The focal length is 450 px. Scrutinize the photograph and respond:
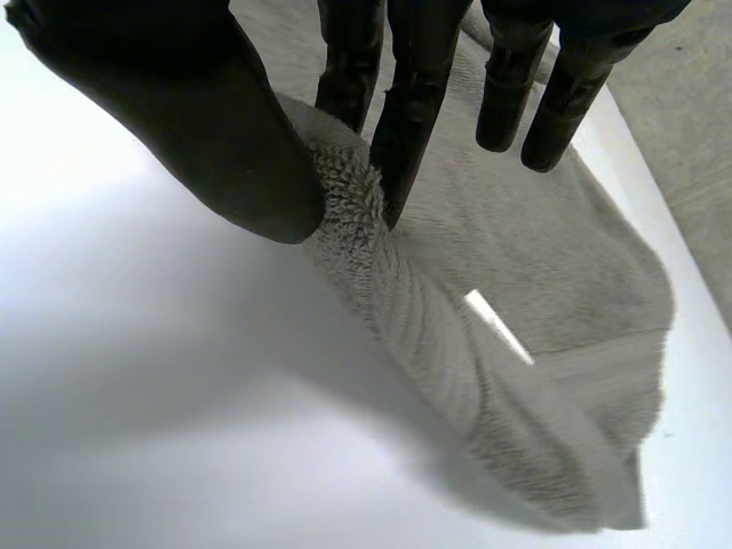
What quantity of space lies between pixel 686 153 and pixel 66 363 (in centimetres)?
75.7

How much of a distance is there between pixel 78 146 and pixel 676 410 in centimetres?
45.4

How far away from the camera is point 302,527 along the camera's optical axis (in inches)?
6.03

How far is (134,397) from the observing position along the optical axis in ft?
0.478

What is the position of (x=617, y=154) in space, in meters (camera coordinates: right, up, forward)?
(0.339, 0.154, 0.594)

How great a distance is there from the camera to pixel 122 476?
135 millimetres

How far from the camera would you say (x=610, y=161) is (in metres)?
0.563

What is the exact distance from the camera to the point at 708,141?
607 mm

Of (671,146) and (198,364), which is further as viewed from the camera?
(671,146)

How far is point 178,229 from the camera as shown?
176 mm

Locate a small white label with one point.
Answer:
(496,325)

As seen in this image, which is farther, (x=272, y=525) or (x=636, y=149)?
(x=636, y=149)

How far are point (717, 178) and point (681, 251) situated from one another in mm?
110

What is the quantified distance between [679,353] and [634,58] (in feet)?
1.651

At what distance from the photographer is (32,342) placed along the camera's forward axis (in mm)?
139

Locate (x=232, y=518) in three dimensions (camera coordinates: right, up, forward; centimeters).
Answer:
(-4.2, -8.0, 14.4)

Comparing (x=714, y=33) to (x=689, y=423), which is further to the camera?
(x=714, y=33)

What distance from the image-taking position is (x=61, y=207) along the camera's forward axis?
0.158 m
